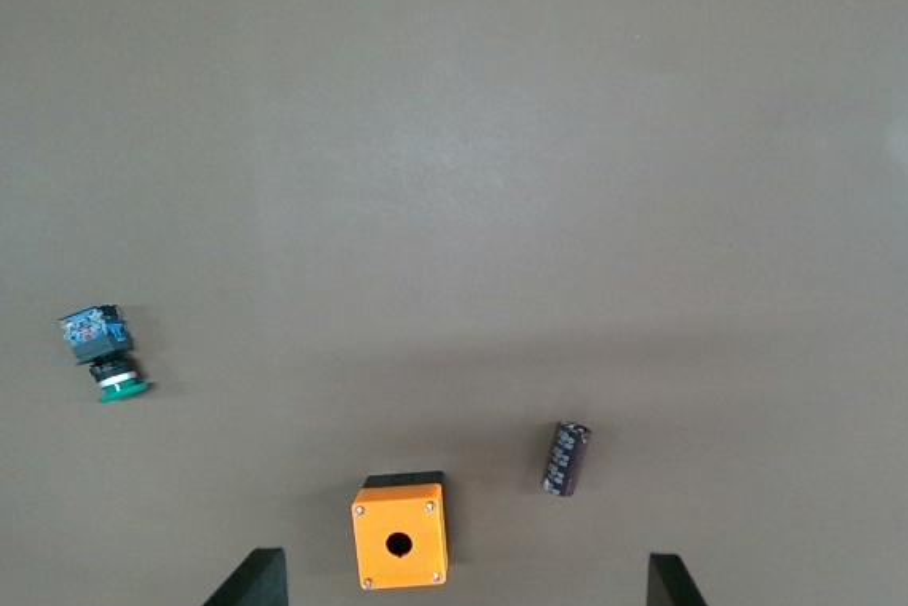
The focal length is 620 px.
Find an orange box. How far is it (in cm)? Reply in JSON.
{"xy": [399, 512], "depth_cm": 50.9}
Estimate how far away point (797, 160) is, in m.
0.535
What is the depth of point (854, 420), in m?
0.578
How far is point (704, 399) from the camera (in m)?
0.568
